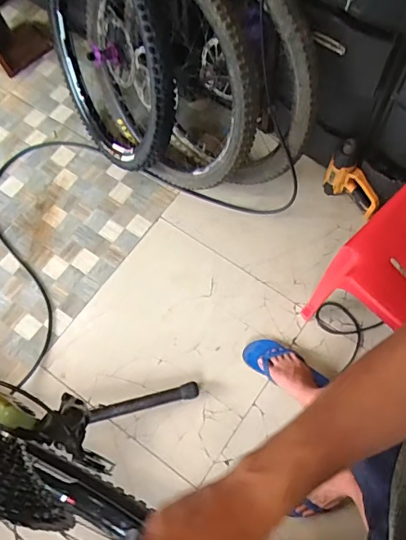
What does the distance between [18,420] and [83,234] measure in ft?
3.70

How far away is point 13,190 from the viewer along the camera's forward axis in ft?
5.22

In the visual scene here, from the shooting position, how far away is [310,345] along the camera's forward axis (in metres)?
1.33

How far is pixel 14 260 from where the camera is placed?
1.50 meters

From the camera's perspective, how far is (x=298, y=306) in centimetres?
137.3

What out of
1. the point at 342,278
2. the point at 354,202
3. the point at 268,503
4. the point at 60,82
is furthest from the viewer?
the point at 60,82

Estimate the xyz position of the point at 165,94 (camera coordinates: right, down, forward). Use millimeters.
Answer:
(-94, -451, 1172)

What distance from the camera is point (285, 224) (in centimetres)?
146.3

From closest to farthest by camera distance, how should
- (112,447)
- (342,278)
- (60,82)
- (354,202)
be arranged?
(342,278)
(112,447)
(354,202)
(60,82)

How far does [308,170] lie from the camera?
151.5 cm

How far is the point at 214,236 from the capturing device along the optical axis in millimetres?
1493

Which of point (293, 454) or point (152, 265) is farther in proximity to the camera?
point (152, 265)

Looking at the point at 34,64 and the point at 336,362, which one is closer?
the point at 336,362

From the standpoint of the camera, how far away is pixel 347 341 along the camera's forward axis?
1.32 metres

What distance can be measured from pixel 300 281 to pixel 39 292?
816 millimetres

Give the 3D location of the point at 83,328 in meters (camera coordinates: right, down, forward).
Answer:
(-0.360, 0.179, 1.411)

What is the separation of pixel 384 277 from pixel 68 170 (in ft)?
3.73

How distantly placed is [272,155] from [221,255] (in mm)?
356

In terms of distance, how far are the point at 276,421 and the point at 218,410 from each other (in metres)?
0.17

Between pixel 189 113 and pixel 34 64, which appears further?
pixel 34 64

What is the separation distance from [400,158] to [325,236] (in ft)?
1.07

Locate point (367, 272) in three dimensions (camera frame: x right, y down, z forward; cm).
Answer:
(35.8, 0.5, 97.2)

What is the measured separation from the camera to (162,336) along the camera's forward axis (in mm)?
1391
